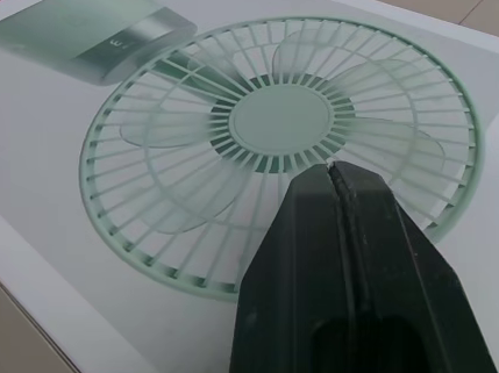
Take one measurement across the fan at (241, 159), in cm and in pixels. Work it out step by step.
True span ≈ 10.9 cm
Edge pixels: (85, 206), (465, 93)
Span in the image = √((465 − 85)² + (206 − 93)²) = 396 px
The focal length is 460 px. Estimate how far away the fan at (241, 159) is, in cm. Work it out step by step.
Depth = focal length × true span / span in the image = 460 × 10.9 / 396 = 12.7 cm
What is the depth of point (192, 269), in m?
0.100
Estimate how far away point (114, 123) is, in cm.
13.5
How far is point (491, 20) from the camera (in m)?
0.326
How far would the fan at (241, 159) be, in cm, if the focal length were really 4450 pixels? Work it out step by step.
Depth = focal length × true span / span in the image = 4450 × 10.9 / 396 = 122.5 cm
